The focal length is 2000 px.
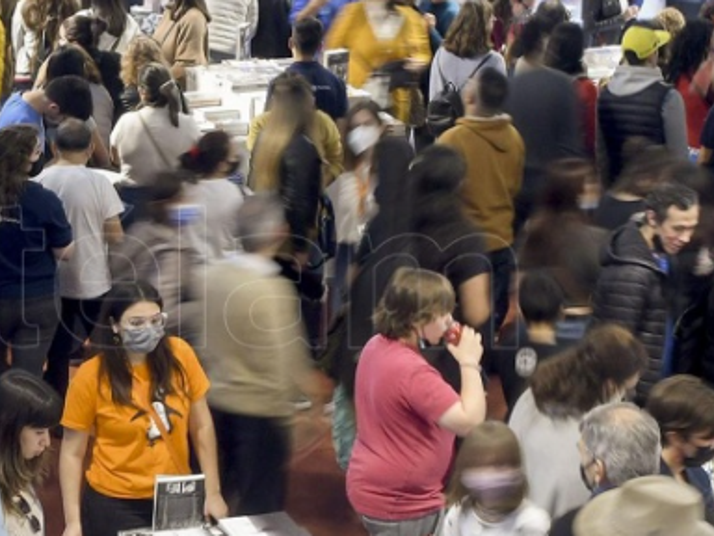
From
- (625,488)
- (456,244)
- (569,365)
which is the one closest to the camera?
(625,488)

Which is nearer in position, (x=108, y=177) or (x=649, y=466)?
(x=649, y=466)

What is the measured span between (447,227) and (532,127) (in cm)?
158

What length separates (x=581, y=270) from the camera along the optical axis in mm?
6225

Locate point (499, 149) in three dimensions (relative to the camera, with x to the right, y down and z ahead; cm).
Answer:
(51, -42, 716)

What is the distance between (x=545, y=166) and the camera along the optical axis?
7676 millimetres

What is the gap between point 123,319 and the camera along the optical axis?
5.19 metres

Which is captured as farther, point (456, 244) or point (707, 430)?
point (456, 244)

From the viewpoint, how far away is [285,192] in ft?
23.0

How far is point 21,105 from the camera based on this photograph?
785 cm

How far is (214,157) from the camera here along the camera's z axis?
6.65 metres

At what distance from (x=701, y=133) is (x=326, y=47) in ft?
6.99

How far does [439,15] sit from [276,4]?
1.05 metres

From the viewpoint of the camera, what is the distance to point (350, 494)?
532cm

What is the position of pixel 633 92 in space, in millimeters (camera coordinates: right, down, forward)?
(1120, -714, 8183)

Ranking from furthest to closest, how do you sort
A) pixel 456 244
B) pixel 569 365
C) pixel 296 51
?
pixel 296 51 > pixel 456 244 > pixel 569 365

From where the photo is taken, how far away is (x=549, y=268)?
6212 millimetres

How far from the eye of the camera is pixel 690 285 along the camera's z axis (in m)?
5.88

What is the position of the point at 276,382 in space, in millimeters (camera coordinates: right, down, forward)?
(-222, 314, 5496)

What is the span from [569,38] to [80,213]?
8.61 feet

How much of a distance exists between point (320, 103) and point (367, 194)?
52.0 inches

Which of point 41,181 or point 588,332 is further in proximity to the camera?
point 41,181

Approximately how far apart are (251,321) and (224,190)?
4.45ft
